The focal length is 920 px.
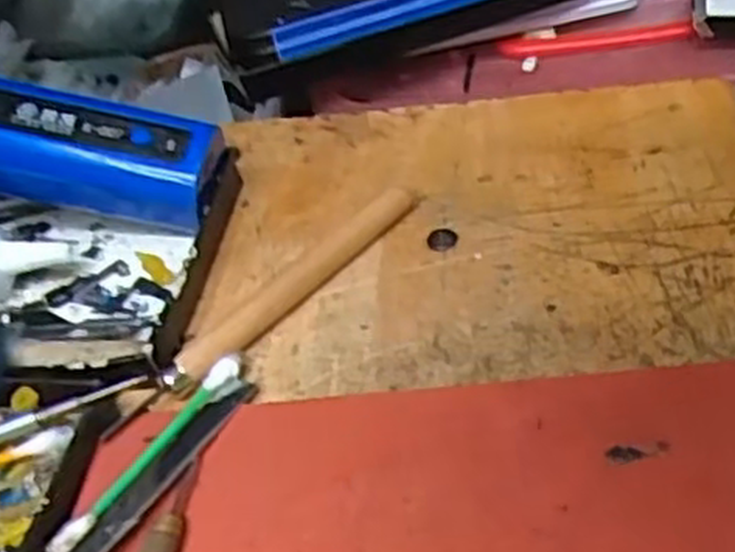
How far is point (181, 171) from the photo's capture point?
0.33m

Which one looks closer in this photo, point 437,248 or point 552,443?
point 552,443

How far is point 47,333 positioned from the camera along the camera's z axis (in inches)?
12.62

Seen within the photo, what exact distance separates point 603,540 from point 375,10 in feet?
0.84

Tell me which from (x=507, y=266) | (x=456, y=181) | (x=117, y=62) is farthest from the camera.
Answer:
(x=117, y=62)

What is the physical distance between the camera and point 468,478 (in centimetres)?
25.0

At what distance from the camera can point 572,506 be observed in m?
0.24

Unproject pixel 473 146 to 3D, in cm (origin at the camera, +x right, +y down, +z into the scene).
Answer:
(4.1, -4.9, 35.5)

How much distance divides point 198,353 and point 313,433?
4.7 cm

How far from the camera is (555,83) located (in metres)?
0.44

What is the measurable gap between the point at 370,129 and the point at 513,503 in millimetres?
183

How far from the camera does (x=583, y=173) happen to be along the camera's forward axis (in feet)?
1.09

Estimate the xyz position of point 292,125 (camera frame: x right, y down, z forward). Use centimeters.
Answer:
(-2.7, -6.0, 38.8)

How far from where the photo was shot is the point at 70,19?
647 mm

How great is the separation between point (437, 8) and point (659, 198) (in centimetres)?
14.6

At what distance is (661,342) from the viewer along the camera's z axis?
0.27 metres

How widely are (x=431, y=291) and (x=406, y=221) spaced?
3.5 centimetres

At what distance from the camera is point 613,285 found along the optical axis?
0.29m

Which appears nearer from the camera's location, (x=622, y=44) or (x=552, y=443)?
(x=552, y=443)

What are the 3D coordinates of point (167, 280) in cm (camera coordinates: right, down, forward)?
(-6.6, 0.2, 33.8)

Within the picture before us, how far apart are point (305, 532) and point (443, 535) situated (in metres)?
0.04

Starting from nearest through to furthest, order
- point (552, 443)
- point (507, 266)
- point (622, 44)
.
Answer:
point (552, 443)
point (507, 266)
point (622, 44)

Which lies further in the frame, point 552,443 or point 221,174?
point 221,174
